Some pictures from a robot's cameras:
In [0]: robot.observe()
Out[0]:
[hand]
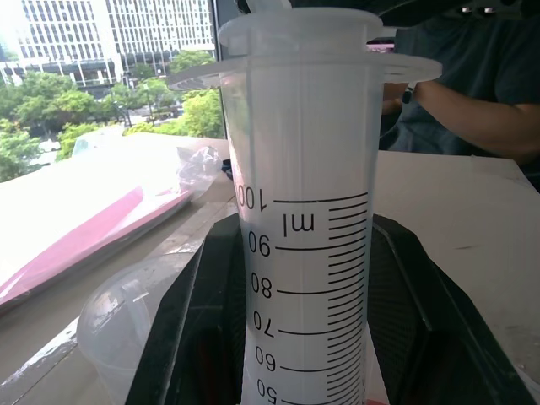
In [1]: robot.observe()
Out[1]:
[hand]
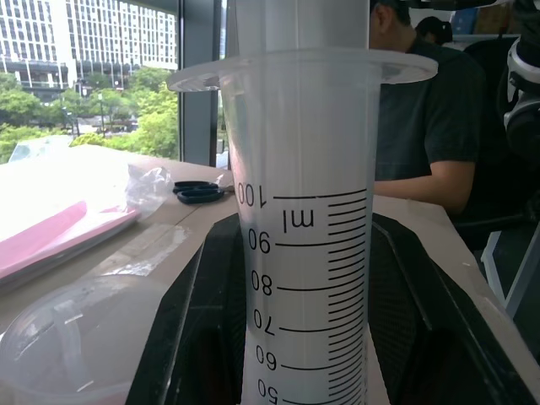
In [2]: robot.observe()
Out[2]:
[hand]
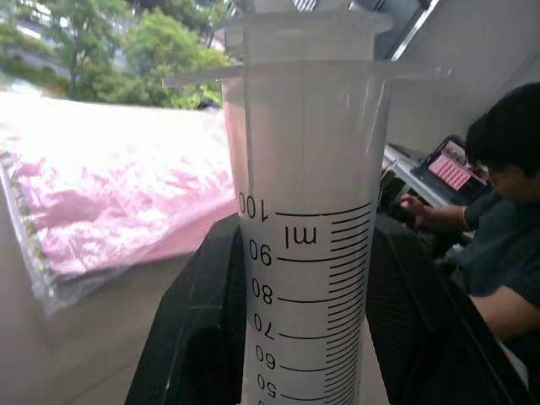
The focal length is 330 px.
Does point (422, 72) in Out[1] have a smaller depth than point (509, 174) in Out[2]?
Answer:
yep
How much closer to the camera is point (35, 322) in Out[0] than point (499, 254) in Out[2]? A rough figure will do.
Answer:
60 centimetres
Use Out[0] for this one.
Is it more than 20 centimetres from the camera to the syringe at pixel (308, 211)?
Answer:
nope
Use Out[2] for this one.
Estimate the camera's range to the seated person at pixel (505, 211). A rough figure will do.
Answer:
about 90 centimetres
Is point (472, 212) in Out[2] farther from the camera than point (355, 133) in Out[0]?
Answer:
yep
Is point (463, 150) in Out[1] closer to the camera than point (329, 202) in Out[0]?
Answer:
nope
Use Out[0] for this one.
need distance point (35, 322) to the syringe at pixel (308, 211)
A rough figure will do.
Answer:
about 32 centimetres
